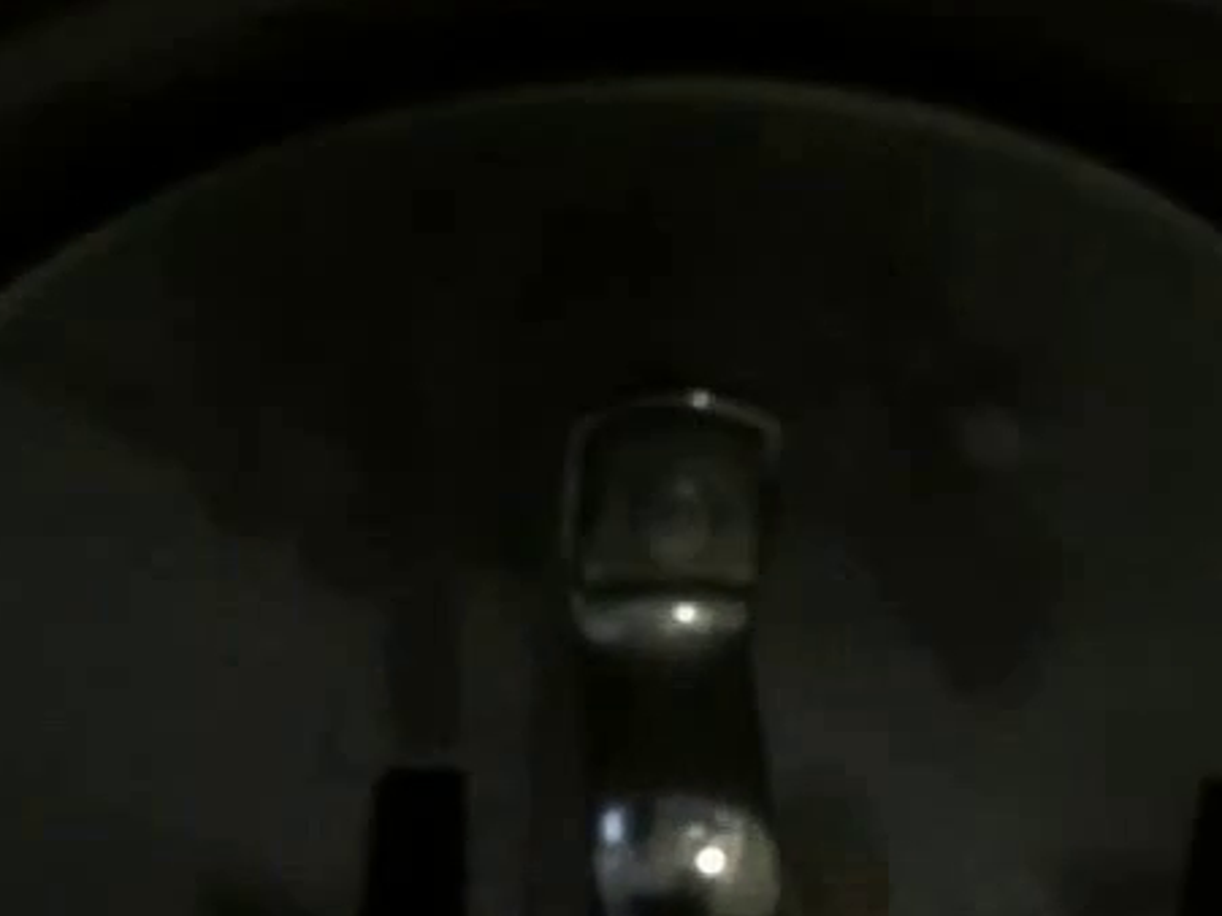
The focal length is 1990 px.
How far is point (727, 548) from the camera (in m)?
0.157
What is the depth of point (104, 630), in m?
0.182
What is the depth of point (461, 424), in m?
0.167
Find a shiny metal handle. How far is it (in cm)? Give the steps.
Pixel: (665, 467)
Opposite edges: (582, 707), (758, 706)
Apparent size = √((758 - 582)² + (707 - 706)²) = 176 px
Physical size ≈ 1.4 cm
Distance from the camera = focal length · physical size / apparent size = 1990 · 1.4 / 176 = 15.8 cm
